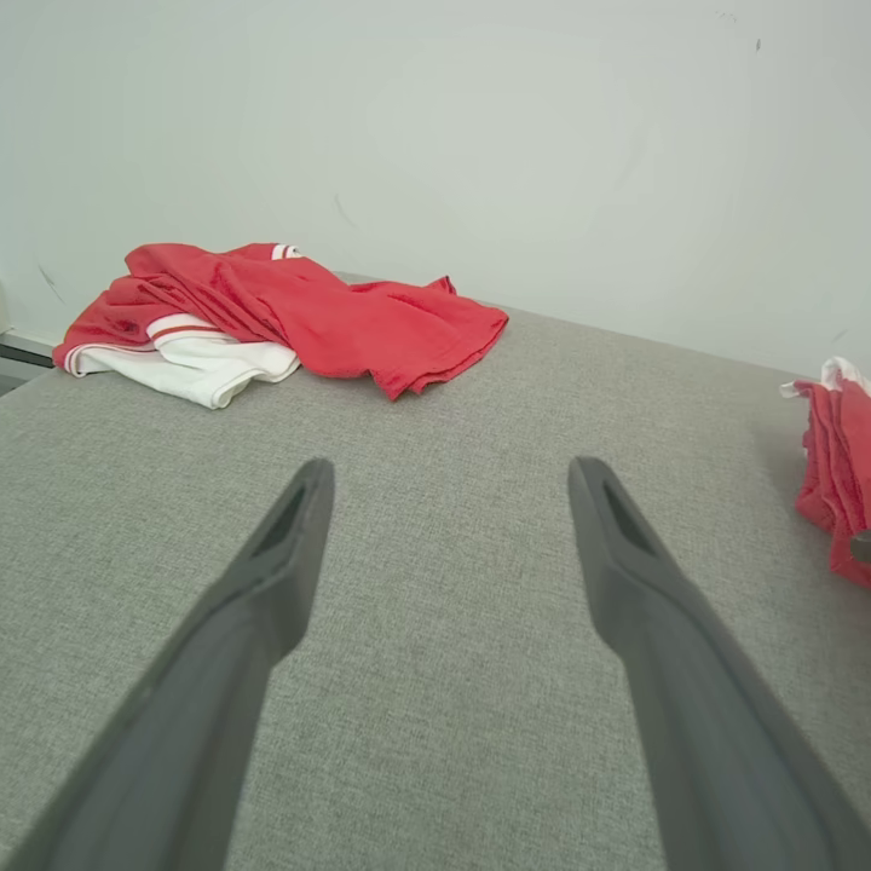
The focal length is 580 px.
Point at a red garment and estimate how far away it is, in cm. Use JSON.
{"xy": [409, 334], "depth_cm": 39.5}
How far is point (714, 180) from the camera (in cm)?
58.8
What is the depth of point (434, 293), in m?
0.448
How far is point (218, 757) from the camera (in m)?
0.063
